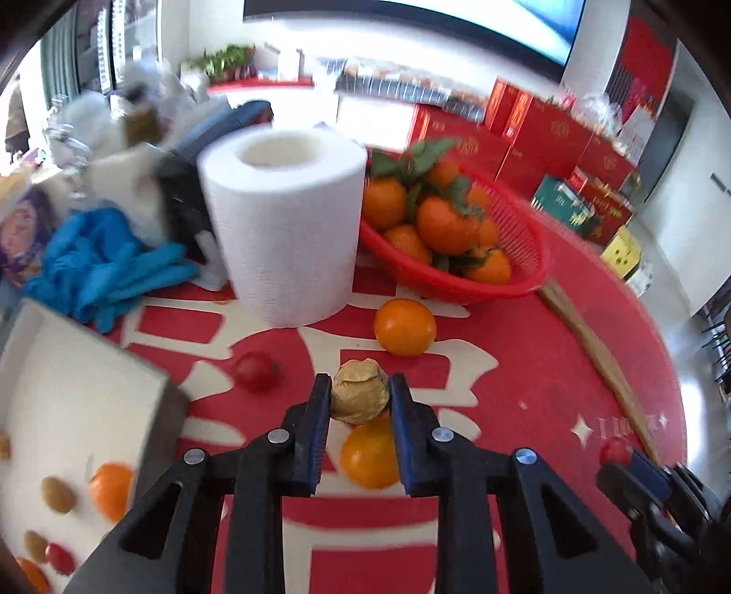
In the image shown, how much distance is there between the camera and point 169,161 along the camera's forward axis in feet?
0.413

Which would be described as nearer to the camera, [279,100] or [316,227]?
[316,227]

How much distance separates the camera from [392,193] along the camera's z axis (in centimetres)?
17.1

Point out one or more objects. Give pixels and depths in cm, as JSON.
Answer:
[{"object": "loose orange", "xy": [369, 457], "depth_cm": 10.8}, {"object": "tan papery husked fruit", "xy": [360, 396], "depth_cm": 11.1}]

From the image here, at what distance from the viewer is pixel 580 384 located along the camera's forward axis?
0.178 m

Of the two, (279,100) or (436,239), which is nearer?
(436,239)

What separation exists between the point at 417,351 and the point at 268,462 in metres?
0.111

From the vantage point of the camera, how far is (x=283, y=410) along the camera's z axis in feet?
0.476

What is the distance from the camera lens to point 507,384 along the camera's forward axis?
0.171 meters

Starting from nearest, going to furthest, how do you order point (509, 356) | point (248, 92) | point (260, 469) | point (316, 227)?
1. point (260, 469)
2. point (316, 227)
3. point (509, 356)
4. point (248, 92)

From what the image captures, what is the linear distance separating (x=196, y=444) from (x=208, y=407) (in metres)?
0.024

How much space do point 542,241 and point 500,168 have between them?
121.0 centimetres

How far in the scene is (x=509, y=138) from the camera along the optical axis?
99.3cm

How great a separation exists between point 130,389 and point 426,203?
0.659 ft

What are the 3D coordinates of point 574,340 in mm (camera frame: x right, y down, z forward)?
(198, 26, 202)

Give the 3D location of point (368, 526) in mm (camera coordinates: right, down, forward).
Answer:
(5, 111, 115)

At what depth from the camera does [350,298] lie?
0.630 ft

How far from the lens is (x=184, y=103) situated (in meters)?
0.134
